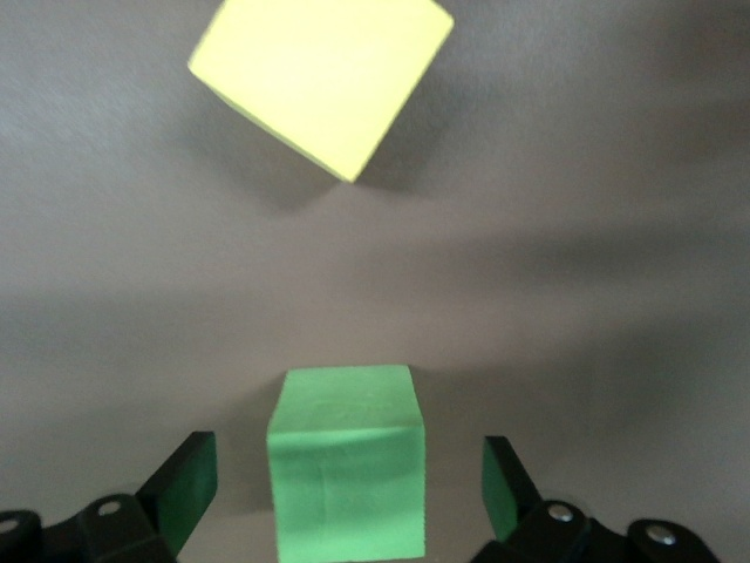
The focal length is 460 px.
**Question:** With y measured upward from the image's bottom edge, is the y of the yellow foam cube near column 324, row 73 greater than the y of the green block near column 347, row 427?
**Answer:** yes

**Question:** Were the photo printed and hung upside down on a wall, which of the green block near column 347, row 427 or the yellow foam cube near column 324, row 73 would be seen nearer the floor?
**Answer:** the yellow foam cube

